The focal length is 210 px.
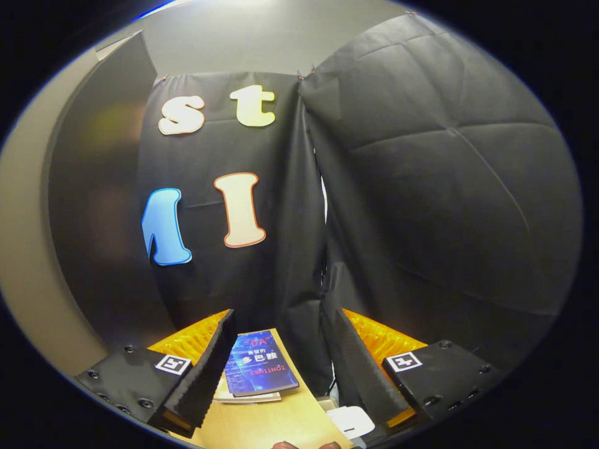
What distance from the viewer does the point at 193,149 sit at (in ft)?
2.101

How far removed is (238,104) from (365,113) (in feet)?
1.856

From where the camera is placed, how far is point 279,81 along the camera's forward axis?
0.758m

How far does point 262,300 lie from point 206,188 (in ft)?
1.971

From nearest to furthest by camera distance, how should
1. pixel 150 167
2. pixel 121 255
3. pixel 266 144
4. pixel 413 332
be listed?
pixel 121 255, pixel 413 332, pixel 150 167, pixel 266 144

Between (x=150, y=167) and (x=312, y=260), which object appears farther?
(x=312, y=260)

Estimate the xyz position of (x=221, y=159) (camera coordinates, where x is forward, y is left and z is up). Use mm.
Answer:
(700, 299, 289)

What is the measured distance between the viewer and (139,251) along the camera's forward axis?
374 millimetres

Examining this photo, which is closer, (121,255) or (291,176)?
(121,255)

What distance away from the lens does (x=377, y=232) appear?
54.2 centimetres

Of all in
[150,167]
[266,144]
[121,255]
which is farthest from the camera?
[266,144]

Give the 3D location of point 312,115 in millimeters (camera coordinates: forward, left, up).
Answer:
(728, -63, 523)

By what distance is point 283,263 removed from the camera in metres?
0.837

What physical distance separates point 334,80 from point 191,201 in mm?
744

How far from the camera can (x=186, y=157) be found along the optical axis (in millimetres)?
632

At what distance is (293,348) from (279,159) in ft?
3.406

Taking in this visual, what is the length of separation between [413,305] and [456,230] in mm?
257

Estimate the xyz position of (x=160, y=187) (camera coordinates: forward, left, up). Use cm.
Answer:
(59.3, 50.7, 16.0)

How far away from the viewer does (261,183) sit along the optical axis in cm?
77.9

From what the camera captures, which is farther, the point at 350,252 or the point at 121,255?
the point at 350,252

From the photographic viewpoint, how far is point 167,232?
59.3 cm

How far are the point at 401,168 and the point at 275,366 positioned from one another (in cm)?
64.7

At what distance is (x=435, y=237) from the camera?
359mm
